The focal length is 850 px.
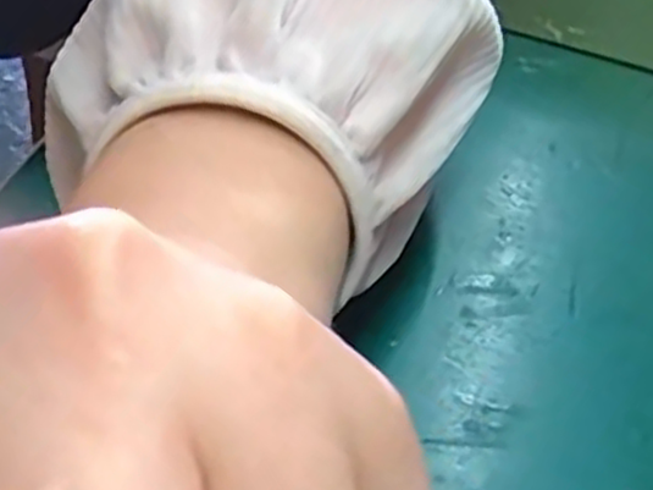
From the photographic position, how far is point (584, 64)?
36.5 cm

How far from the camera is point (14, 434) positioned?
70 millimetres

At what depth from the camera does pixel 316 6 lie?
20.2 cm

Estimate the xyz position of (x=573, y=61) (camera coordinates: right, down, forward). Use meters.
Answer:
(0.104, -0.077, 0.366)

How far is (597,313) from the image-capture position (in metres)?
0.26

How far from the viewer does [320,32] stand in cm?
20.0

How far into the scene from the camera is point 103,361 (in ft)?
0.25

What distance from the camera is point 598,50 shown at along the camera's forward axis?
0.37 m

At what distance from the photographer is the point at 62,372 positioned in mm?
74

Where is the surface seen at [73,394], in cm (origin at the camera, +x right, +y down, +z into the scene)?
(-2.2, 1.3, 7.3)

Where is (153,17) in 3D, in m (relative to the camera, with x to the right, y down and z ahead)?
(-0.039, -0.051, 0.197)

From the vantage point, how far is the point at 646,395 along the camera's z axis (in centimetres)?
23.7
